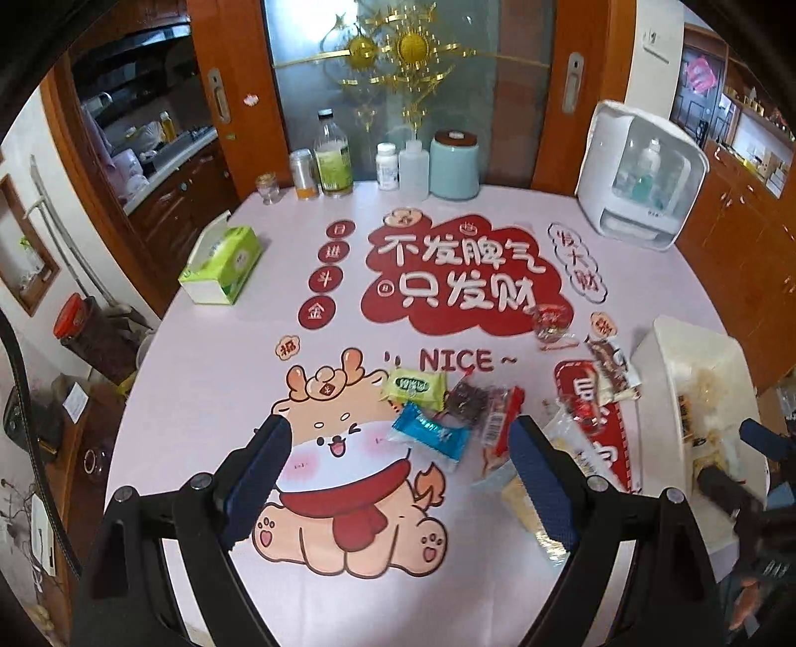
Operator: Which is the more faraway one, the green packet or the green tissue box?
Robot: the green tissue box
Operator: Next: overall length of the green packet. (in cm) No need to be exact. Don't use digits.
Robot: seven centimetres
